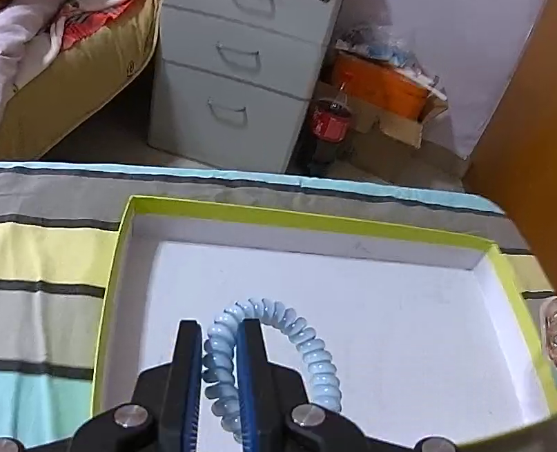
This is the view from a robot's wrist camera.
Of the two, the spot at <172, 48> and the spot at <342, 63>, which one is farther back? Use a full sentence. Comparing how far the spot at <172, 48> and the spot at <342, 63> are from the camera, the farther is the spot at <342, 63>.
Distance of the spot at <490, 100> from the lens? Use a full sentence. In camera coordinates, the spot at <490, 100> has a depth of 130.9 centimetres.
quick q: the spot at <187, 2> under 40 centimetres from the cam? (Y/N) N
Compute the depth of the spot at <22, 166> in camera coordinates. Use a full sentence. Seen from the camera, the spot at <22, 166> lies at a depth of 27.4 centimetres.
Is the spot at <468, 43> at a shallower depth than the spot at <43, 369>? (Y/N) N
